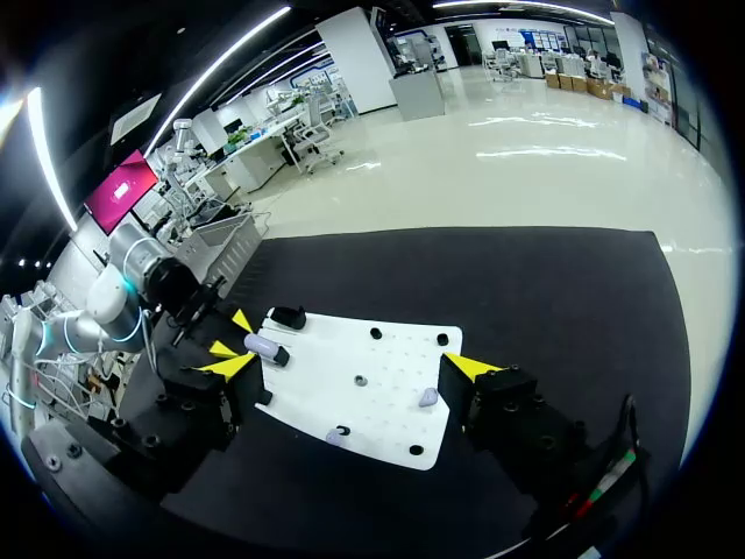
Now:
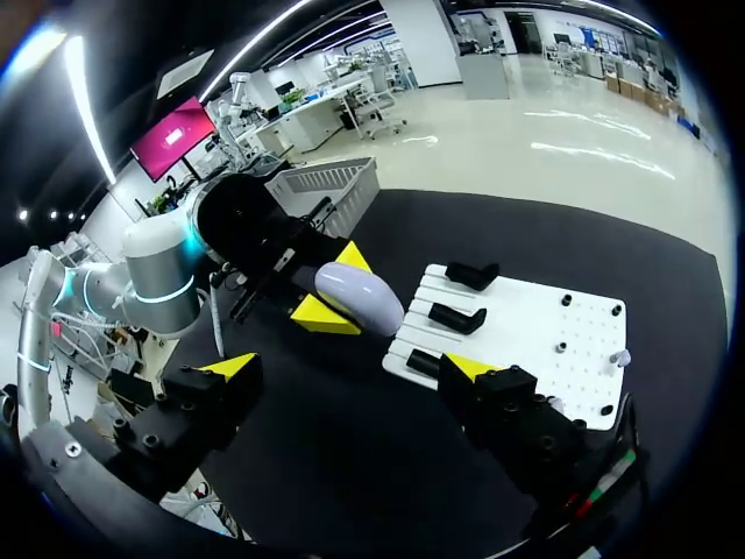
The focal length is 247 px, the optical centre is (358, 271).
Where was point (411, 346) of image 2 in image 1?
hidden
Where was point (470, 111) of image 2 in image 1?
[406, 132]
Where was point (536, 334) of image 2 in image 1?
[339, 367]
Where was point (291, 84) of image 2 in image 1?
[239, 121]
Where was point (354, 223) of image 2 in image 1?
[236, 274]
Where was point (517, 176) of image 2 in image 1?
[448, 192]
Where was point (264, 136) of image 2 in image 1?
[212, 179]
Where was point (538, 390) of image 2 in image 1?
[335, 420]
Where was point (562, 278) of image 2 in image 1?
[383, 310]
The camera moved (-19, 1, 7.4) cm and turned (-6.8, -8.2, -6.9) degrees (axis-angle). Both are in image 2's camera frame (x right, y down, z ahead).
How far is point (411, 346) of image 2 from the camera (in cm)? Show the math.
Same point in image 1: hidden, so can't triangulate
Estimated depth ≈ 27.5 cm
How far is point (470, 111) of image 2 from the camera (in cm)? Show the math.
Same point in image 1: (406, 132)
Lens distortion: too large to triangulate
Estimated depth ≈ 251.3 cm
